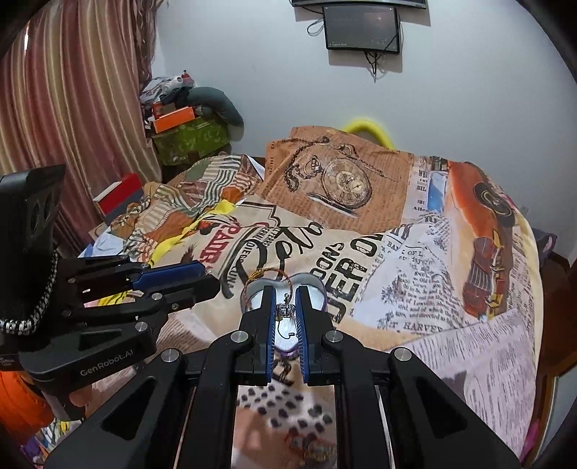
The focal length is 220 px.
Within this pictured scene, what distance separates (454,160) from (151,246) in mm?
1547

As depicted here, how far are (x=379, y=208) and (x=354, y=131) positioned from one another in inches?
35.62

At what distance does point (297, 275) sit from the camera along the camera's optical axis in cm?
26.7

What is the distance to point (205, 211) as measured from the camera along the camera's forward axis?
82.5 centimetres

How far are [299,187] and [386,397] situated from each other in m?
0.484

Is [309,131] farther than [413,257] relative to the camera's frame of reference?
Yes

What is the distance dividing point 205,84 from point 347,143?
149.1cm

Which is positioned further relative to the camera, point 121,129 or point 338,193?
point 121,129

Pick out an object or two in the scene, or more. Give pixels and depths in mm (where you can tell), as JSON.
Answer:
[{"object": "red box", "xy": [119, 196], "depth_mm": 920}, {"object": "bracelet", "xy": [265, 275]}, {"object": "curtain", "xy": [72, 108]}]

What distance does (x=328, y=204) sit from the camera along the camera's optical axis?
0.486 metres

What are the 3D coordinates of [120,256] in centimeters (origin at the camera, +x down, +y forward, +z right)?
(1.5, 14.8, -13.2)

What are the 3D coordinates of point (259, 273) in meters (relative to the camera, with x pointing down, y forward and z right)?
(0.042, 0.268, -0.027)

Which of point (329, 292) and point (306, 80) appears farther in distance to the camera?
point (306, 80)

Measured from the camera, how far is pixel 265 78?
119.3 centimetres

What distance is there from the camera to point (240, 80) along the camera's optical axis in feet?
4.155

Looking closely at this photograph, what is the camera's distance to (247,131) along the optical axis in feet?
5.089

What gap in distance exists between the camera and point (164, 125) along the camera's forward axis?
1.172 metres

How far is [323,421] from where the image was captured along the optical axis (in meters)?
0.140
